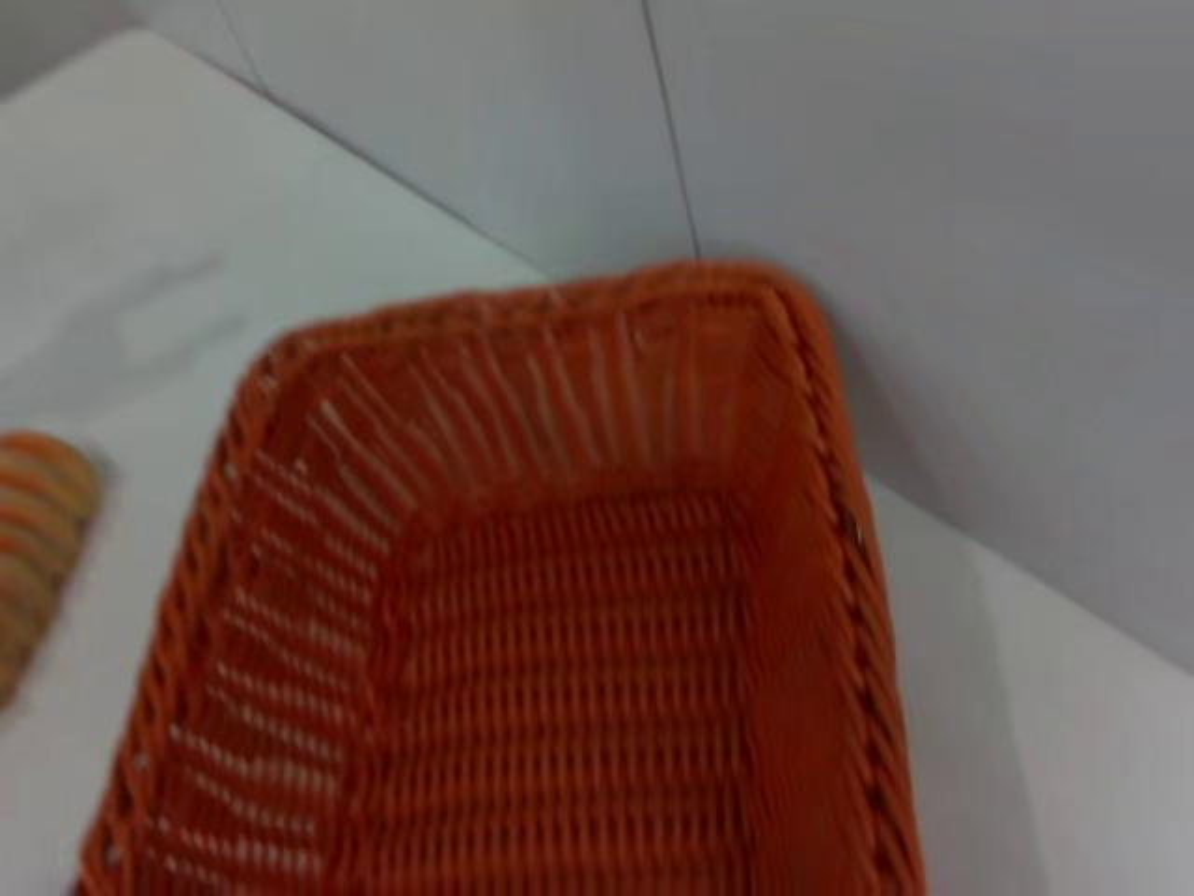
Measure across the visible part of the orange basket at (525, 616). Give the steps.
Physical size: about 21.9 cm
Edges: (173, 577), (882, 579)
Size in the image = sqrt((882 - 173)^2 + (579 - 577)^2) = 709 px
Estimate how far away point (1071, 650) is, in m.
0.375
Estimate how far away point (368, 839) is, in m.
0.381
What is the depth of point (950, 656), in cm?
38.5
